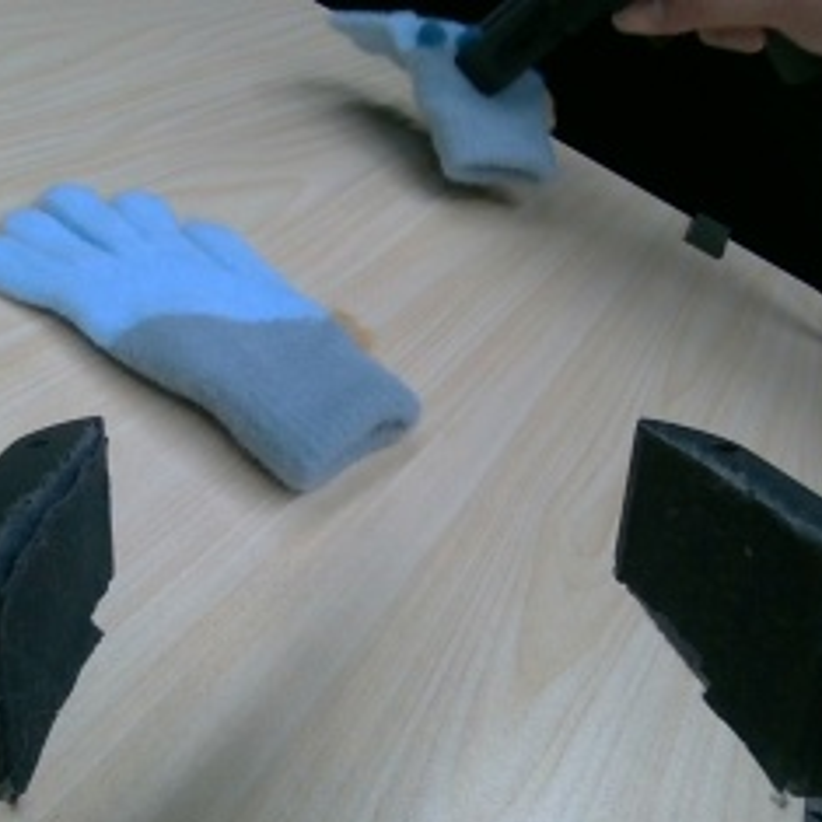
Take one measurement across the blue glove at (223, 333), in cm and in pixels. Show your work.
Actual size ≈ 13.3 cm
Endpoints: (32, 207), (388, 443)
Size in the image = √((388 - 32)² + (443 - 207)²) = 427 px
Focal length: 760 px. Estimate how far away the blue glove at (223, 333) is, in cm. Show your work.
Depth = focal length · actual size / size in the image = 760 · 13.3 / 427 = 23.7 cm
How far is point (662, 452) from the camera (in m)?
0.09
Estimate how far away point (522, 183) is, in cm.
35.5
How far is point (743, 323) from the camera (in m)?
0.35
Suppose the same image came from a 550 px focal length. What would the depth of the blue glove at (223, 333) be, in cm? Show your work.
Depth = focal length · actual size / size in the image = 550 · 13.3 / 427 = 17.1 cm
